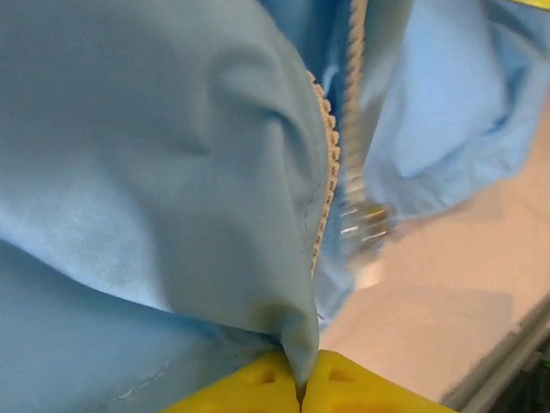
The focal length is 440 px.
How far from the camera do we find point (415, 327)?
27.1 centimetres

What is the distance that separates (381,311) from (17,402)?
0.185m

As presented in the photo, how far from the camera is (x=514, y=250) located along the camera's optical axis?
0.398 metres

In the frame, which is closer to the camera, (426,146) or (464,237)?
(426,146)

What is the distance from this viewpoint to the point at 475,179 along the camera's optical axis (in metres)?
0.266

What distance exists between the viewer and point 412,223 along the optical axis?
275mm

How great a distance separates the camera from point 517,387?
380 millimetres

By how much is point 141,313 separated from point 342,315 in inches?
4.79

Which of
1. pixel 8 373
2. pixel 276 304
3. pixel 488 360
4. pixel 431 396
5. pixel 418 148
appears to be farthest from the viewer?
pixel 488 360

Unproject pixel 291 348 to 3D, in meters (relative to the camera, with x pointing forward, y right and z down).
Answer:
(0.085, 0.003, 0.028)

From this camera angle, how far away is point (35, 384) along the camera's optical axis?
117mm

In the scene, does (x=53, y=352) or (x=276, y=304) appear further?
(x=53, y=352)

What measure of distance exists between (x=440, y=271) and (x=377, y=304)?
0.078m

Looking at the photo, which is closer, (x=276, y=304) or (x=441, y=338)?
(x=276, y=304)

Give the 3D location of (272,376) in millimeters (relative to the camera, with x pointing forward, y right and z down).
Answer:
(81, 0, 32)

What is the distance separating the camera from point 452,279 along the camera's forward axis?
0.309 meters

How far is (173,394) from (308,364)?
0.205 feet

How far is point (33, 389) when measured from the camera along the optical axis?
0.116 metres

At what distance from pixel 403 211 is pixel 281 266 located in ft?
0.519

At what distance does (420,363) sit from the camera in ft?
0.895

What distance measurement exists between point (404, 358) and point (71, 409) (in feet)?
0.650

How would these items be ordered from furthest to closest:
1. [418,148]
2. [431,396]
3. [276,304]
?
[431,396], [418,148], [276,304]

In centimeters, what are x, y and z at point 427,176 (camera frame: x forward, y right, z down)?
(24.0, 8.6, -1.7)
